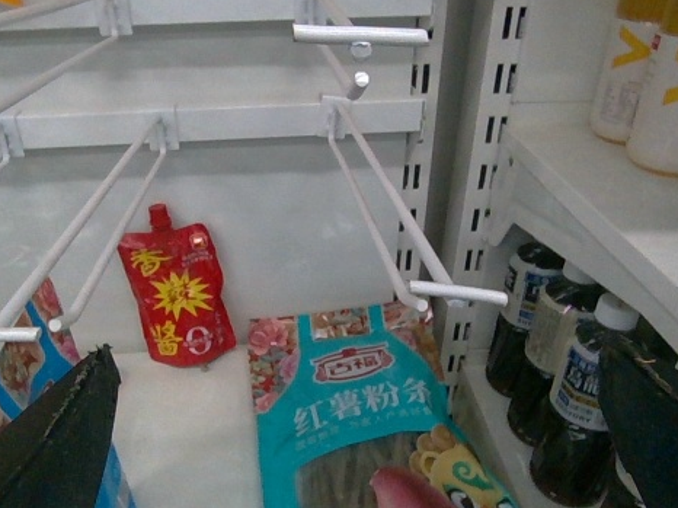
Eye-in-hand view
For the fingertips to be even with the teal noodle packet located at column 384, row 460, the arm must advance 9.1 in.
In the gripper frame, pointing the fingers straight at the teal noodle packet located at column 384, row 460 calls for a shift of 2.2 in to the right and 12.0 in down.
